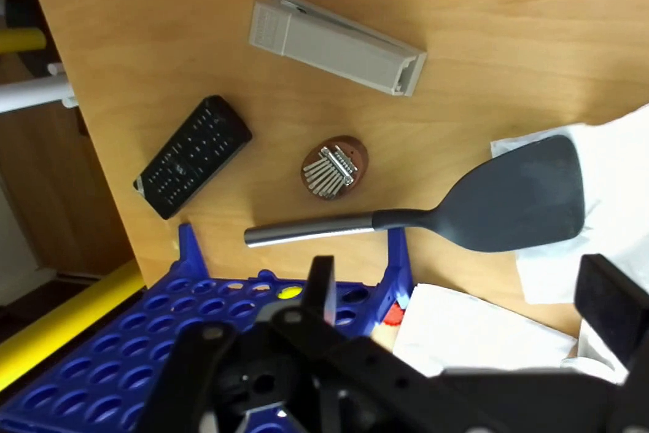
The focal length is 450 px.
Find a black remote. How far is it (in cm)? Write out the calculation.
Position in the image: (213, 136)
Endpoints: (172, 137), (211, 177)
Size in pixels = √((211 − 172)² + (177 − 137)²) = 56 px
True size ≈ 5.6 cm
Depth = focal length × true size / size in pixels = 450 × 5.6 / 56 = 45.0 cm
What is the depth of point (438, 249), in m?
0.45
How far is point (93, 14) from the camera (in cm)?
45.9
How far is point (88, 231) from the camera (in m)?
1.87
